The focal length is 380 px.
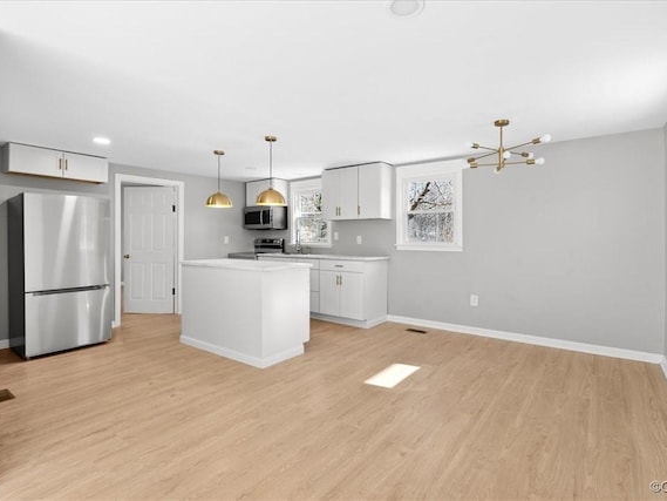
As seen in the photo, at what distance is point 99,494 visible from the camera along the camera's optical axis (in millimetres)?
1817

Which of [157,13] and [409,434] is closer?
[157,13]

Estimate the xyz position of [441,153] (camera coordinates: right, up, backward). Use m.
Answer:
(1.35, 1.21, -4.63)

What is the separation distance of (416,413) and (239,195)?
5483mm

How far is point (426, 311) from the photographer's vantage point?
202 inches

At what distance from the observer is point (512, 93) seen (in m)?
2.74

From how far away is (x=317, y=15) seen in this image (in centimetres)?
186

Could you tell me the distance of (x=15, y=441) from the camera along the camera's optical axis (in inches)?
91.2

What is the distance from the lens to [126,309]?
6222 mm

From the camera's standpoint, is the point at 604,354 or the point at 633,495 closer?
the point at 633,495

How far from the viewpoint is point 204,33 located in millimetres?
2047

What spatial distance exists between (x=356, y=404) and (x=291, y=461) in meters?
0.80

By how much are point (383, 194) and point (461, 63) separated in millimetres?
2949

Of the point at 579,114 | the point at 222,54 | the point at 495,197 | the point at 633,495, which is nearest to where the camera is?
the point at 633,495

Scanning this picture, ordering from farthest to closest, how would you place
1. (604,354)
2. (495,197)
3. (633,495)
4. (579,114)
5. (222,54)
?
(495,197)
(604,354)
(579,114)
(222,54)
(633,495)

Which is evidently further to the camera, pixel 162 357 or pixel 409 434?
pixel 162 357

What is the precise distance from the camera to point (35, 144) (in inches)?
170

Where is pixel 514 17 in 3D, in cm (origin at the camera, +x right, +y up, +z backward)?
(90, 116, -183)

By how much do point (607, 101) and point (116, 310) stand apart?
604 centimetres

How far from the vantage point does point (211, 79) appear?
2.63 meters

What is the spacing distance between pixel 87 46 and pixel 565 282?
4581mm

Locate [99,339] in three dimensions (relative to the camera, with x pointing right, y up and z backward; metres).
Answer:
(-2.67, -1.02, -4.40)

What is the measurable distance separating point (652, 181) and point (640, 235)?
522 millimetres
